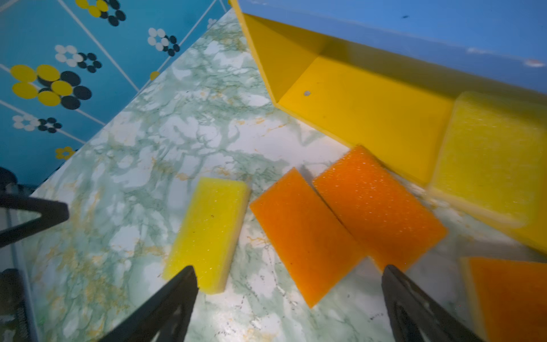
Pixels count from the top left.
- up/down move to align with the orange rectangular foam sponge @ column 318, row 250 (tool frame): 0.063 m down
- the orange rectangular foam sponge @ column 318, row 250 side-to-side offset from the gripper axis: 0.034 m to the right
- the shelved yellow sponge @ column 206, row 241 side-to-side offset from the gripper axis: 0.088 m to the left
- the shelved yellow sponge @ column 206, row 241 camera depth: 0.218 m
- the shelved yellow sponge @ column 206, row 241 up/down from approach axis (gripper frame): 0.080 m down
